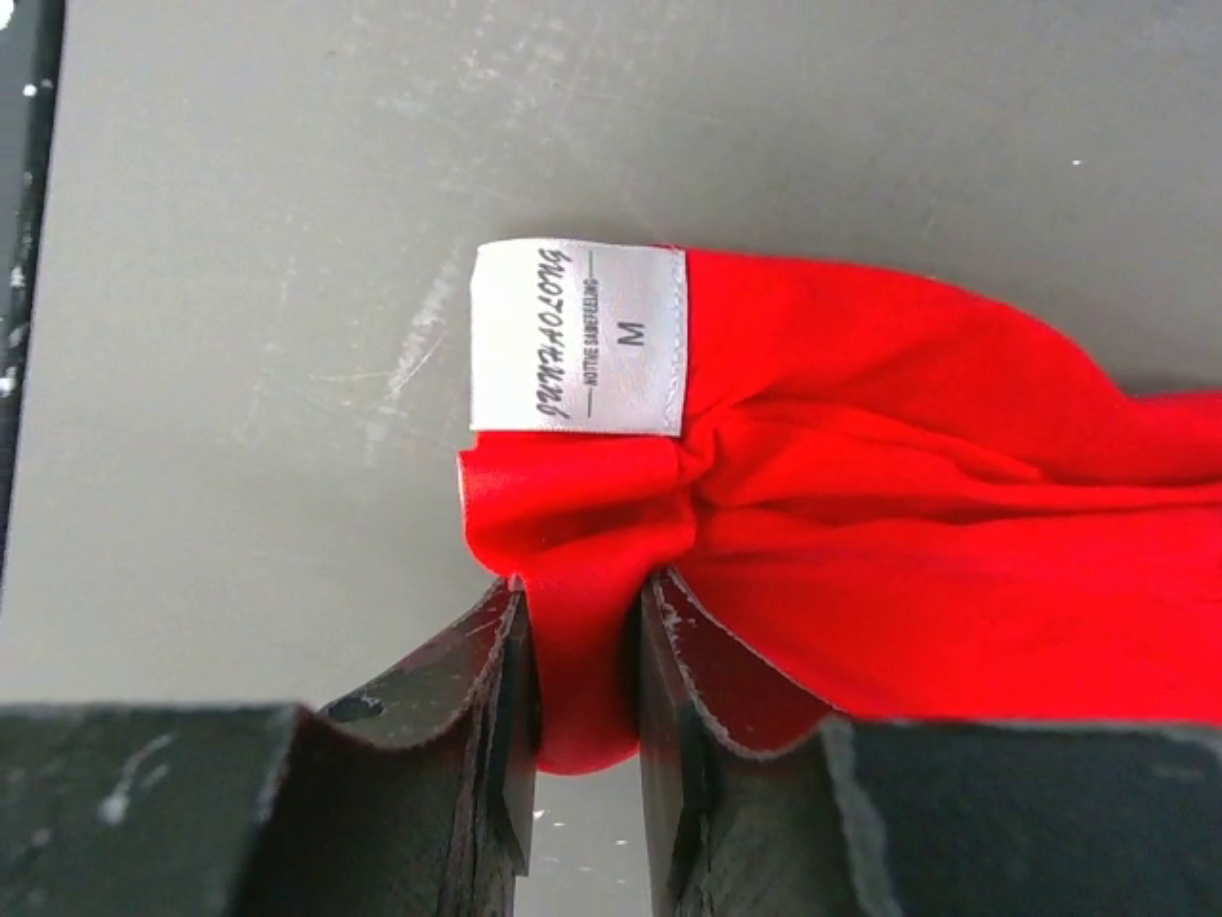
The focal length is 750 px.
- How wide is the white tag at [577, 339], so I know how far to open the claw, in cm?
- 3.7 centimetres.
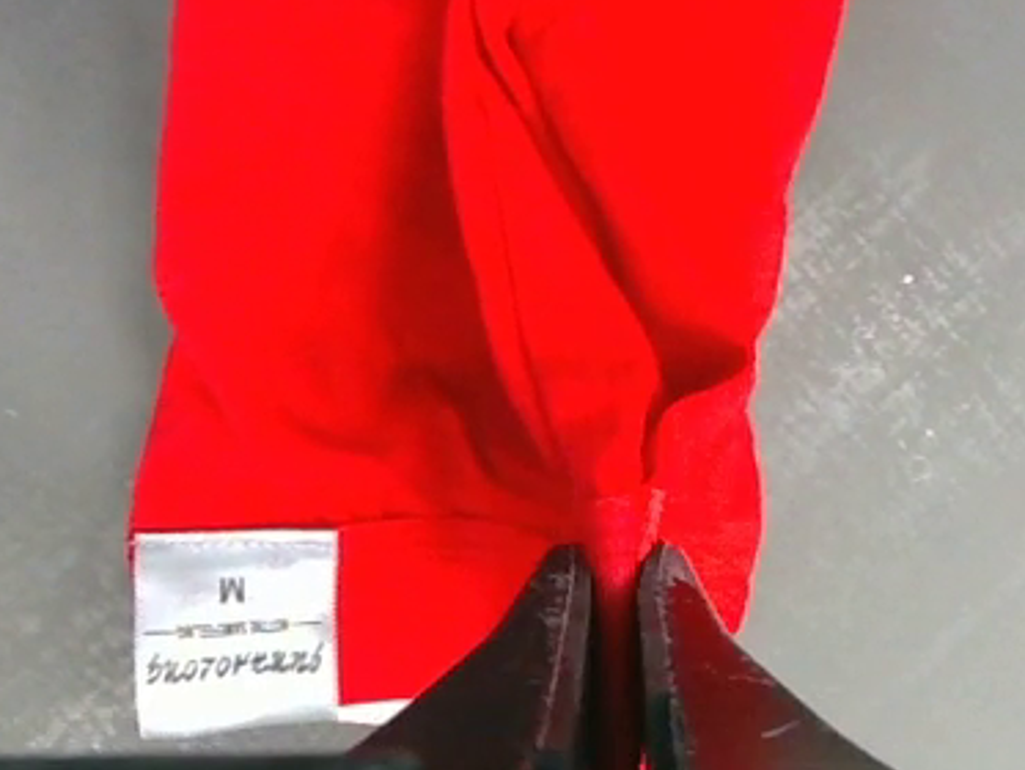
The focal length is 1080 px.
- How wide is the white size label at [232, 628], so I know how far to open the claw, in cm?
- 3.1 centimetres.
